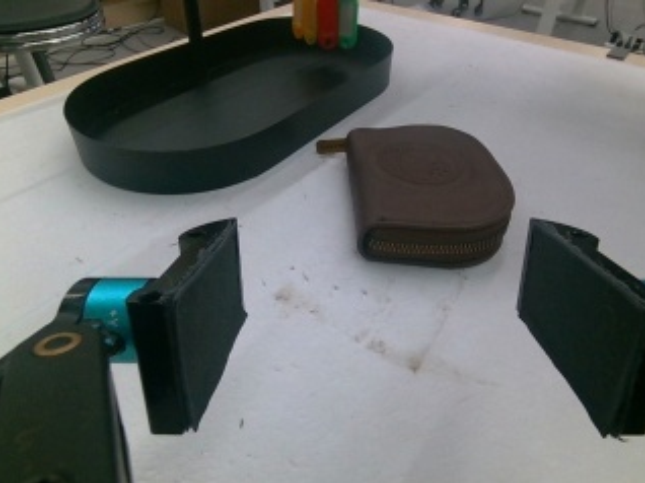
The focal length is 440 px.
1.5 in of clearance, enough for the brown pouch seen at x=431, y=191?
Nope
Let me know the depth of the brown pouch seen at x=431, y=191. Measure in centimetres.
In this image, the depth of the brown pouch seen at x=431, y=191 is roughly 23.2 cm.
